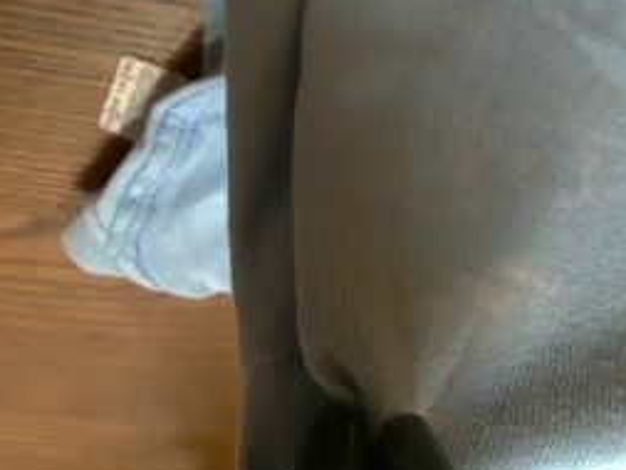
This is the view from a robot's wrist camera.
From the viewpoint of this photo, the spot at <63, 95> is 0.217 meters away.
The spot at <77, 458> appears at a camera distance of 0.365 meters.
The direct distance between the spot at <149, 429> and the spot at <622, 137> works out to 0.233 meters.
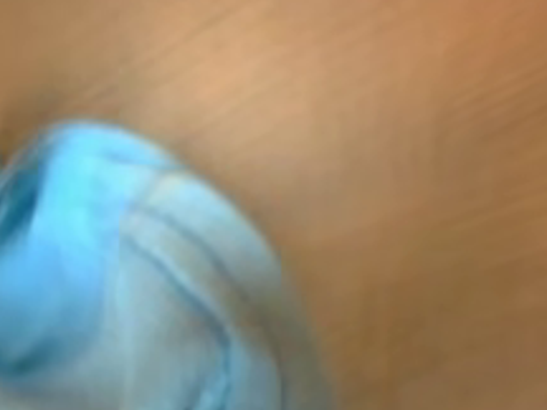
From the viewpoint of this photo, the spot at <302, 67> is 0.393 meters away.
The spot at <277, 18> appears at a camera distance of 0.394 meters.
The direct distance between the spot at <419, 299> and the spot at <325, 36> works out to 0.126 meters.
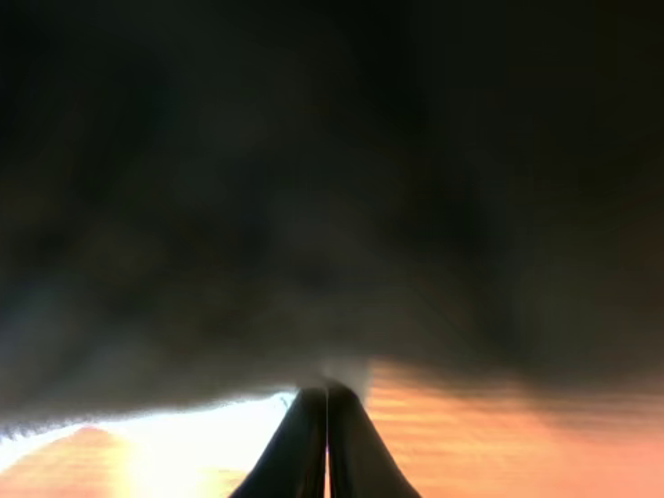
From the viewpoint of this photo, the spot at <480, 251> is 0.129 meters away.
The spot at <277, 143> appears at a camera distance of 0.110 meters.
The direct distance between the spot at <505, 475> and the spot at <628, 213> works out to 0.129 meters.
